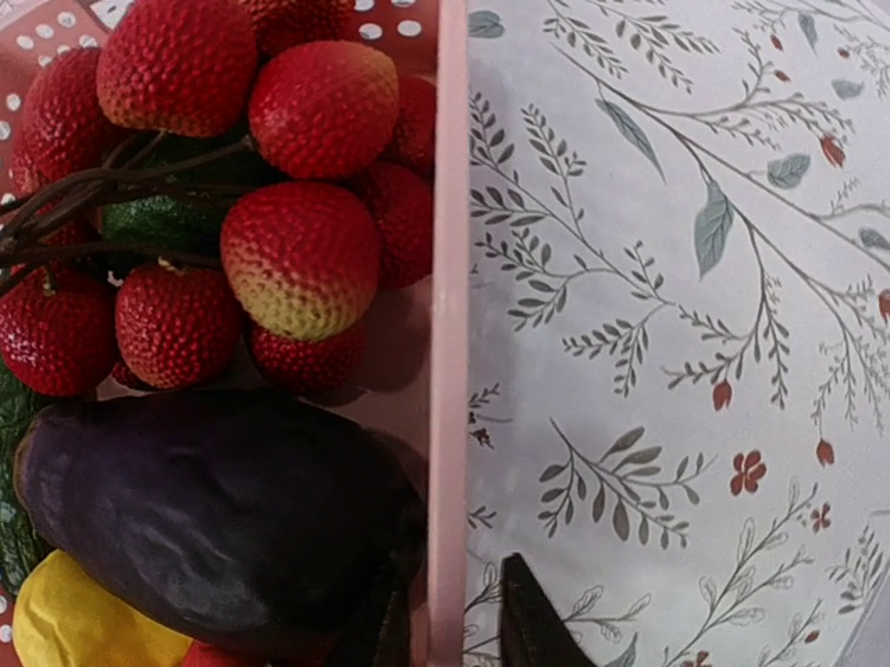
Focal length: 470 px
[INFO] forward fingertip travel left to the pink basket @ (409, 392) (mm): 63
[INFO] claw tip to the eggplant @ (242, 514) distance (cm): 4.6
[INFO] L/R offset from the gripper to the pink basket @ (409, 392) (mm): 13 to the left
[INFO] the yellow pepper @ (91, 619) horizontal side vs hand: left
